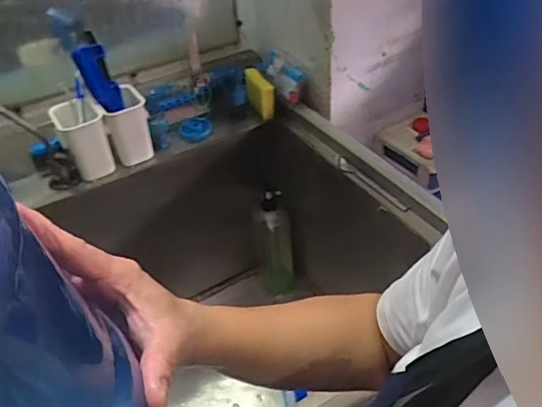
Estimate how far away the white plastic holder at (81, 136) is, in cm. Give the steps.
Opposite edges: (68, 100), (104, 176)
Physical size ≈ 14.2 cm
Apparent size = √((104 − 68)² + (176 − 100)²) = 84 px
Focal length ≈ 520 px
Depth = focal length × physical size ÷ apparent size = 520 × 14.2 ÷ 84 = 87.9 cm
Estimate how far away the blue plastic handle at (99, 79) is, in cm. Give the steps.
Opposite edges: (84, 44), (113, 112)
Physical size ≈ 12.2 cm
Apparent size = √((113 − 84)² + (112 − 44)²) = 74 px
Depth = focal length × physical size ÷ apparent size = 520 × 12.2 ÷ 74 = 85.7 cm
